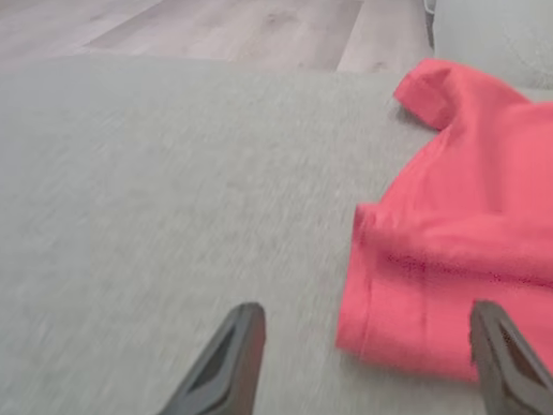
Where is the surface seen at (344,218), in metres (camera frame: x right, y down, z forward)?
(0.028, 0.005, 0.217)

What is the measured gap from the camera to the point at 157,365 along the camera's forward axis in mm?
161

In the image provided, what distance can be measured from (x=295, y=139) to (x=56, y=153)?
0.12 meters

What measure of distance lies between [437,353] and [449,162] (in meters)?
0.10

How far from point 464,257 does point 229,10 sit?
2.02 meters

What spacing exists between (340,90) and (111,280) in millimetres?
210

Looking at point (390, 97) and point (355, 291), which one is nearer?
point (355, 291)

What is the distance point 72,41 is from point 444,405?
1.75 meters

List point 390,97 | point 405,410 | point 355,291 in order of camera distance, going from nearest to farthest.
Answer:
1. point 405,410
2. point 355,291
3. point 390,97

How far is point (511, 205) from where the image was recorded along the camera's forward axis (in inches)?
8.39

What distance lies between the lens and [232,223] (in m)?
0.22

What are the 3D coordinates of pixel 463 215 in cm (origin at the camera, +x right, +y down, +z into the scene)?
(6.8, 0.2, 18.6)

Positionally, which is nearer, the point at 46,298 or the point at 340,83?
the point at 46,298

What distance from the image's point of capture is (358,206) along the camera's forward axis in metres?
0.18

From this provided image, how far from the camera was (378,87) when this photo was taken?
0.35m

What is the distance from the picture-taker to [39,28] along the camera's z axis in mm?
1773

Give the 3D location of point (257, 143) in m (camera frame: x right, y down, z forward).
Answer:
(-0.008, -0.032, 0.277)

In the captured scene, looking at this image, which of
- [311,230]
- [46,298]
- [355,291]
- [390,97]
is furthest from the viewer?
[390,97]

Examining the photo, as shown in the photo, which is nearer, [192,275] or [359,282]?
[359,282]

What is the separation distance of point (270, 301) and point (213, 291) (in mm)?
20

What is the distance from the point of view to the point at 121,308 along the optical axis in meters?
0.18

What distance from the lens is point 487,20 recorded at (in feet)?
2.52

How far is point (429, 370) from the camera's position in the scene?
143mm
